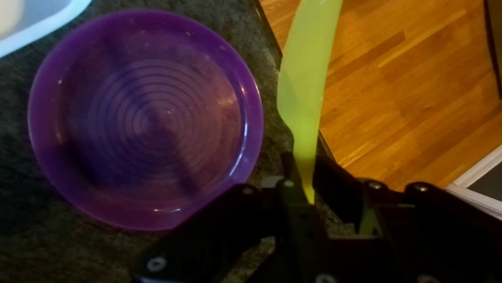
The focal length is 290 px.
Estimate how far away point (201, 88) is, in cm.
26.6
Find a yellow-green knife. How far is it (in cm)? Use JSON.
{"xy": [308, 79], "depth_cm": 14.6}
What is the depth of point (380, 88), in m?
1.262
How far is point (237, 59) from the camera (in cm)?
26.2
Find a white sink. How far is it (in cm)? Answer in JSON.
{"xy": [39, 29], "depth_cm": 23.0}
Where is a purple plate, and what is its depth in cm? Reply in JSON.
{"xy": [160, 118], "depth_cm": 26.2}
